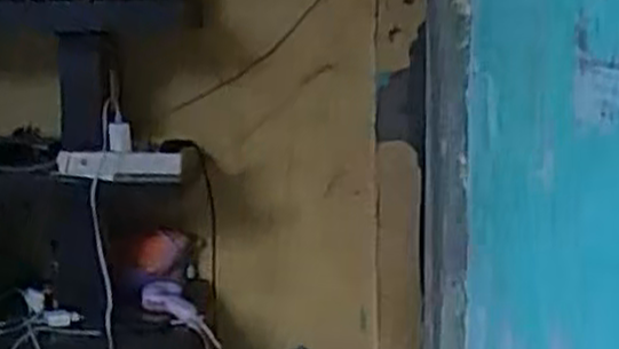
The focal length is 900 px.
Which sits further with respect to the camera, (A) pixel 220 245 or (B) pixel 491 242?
(A) pixel 220 245

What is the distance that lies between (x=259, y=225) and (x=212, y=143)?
20.5 cm

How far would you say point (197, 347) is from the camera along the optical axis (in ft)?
5.240

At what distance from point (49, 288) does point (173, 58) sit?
503 mm

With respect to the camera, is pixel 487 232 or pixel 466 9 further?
pixel 466 9

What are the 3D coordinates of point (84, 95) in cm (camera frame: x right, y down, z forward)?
(-38.3, -13.4, 149.1)

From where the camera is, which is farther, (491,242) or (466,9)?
(466,9)

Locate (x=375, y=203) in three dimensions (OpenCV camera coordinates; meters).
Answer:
(0.129, 0.055, 1.778)

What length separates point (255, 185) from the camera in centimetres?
179.2

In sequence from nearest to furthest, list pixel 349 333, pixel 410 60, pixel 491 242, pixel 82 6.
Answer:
pixel 491 242, pixel 82 6, pixel 410 60, pixel 349 333

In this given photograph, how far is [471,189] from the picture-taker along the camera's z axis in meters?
0.756

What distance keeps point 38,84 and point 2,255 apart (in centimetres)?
32.8

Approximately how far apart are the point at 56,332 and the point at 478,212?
1.003 m

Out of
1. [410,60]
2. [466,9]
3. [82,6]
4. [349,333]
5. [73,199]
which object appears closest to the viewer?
[466,9]

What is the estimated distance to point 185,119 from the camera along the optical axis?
1618 mm

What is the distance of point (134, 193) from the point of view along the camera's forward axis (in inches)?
66.69

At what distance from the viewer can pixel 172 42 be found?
4.640 ft

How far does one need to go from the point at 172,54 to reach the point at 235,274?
589 mm

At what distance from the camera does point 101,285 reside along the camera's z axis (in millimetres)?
1560

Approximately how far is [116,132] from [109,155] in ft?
0.154

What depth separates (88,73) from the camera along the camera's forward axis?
1421 mm

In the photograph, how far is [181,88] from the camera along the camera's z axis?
4.891 ft

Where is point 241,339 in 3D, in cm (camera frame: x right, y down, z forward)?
(-14.1, 33.9, 187.0)
